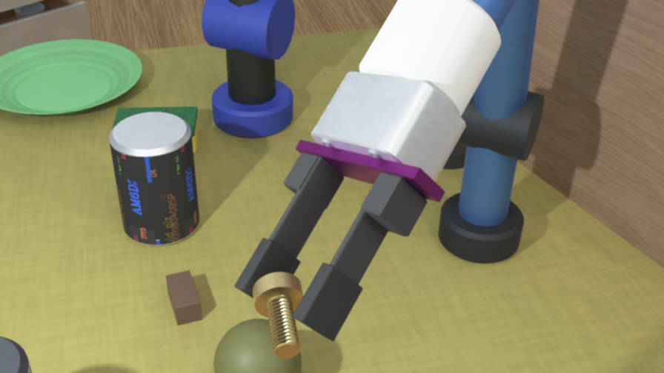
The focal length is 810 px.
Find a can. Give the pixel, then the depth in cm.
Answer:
(155, 177), 72.9 cm

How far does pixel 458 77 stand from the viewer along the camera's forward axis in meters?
0.37

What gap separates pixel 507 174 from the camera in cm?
72.7

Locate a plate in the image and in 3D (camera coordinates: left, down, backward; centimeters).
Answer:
(65, 76), at (34.2, -14.1, -104.5)

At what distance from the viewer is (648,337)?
69.4 cm

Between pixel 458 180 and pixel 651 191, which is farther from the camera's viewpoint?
pixel 458 180

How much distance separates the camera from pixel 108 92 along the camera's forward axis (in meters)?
1.01

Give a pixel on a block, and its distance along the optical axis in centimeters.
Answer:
(184, 297), 69.1 centimeters

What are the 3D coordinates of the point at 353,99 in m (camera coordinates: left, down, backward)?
(-0.010, -0.041, -0.384)

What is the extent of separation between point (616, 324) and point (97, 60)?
0.72 meters

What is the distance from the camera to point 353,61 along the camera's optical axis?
3.623 ft

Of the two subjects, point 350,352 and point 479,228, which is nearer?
point 350,352

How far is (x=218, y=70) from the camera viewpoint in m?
1.07

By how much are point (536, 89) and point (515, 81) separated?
20.6 cm

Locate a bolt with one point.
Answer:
(279, 308)

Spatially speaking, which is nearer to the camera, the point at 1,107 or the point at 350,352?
the point at 350,352

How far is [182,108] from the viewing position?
937mm

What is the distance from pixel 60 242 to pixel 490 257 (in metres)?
0.41

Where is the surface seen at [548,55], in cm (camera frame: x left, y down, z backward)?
(-21.9, -13.3, -82.1)

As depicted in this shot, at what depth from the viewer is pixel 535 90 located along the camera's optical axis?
853 mm

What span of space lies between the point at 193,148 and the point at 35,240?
20.4 centimetres
